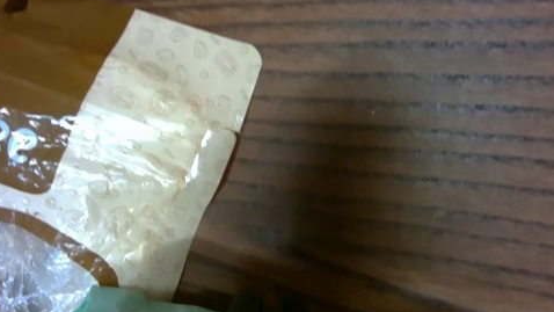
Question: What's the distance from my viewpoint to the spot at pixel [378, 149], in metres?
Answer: Close to 0.111 metres.

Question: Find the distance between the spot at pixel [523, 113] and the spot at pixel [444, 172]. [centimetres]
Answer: I get 2.6 centimetres.

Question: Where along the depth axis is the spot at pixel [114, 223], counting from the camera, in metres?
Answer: 0.113 metres from the camera.

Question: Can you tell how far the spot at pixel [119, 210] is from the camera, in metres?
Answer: Its depth is about 0.113 metres.

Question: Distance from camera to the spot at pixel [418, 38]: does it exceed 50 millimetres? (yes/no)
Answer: Yes

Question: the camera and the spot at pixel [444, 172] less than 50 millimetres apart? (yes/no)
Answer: No

